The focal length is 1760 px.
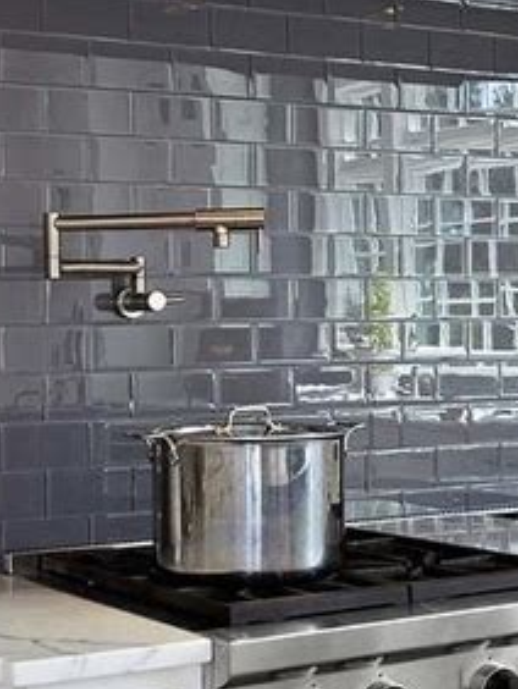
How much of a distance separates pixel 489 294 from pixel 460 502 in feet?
1.31

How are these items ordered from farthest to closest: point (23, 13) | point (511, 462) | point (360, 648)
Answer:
point (511, 462)
point (23, 13)
point (360, 648)

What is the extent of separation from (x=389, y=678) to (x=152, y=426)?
75cm

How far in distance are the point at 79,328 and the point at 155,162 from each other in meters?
0.31

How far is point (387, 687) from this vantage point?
7.66 ft

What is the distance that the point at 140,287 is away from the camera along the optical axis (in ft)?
9.46

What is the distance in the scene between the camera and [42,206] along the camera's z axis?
2841 millimetres

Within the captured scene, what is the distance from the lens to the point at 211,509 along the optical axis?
2.48m

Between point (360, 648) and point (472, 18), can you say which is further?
point (472, 18)

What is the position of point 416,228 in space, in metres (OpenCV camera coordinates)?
(0.29, -0.22, 3.24)

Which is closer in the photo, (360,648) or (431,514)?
(360,648)

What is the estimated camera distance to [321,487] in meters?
2.52

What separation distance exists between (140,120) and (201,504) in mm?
751

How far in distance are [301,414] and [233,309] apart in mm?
232

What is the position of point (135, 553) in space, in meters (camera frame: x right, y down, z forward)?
(-0.20, 0.33, 2.85)

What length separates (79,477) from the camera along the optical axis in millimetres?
2891

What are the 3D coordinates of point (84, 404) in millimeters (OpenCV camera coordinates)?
(-284, 97, 2894)

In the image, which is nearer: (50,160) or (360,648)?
(360,648)

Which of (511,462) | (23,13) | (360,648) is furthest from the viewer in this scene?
(511,462)

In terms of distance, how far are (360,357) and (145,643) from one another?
107 centimetres

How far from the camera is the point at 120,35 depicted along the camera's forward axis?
2.90m

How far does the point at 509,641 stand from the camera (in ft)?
8.18

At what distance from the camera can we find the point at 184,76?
9.73 feet
